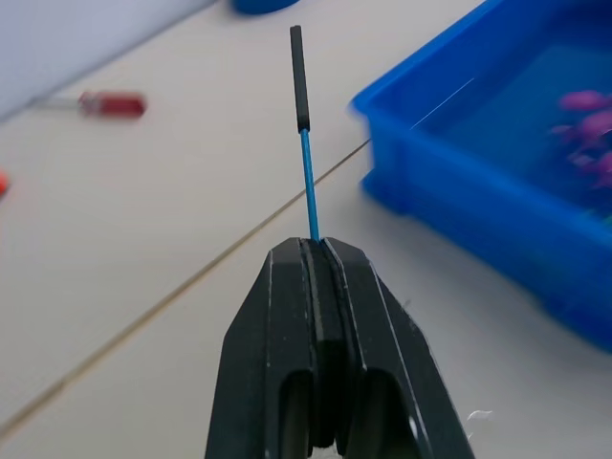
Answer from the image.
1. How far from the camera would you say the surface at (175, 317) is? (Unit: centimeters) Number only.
24.7
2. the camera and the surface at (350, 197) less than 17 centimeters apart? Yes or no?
no
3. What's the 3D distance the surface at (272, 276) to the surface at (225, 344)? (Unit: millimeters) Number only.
15
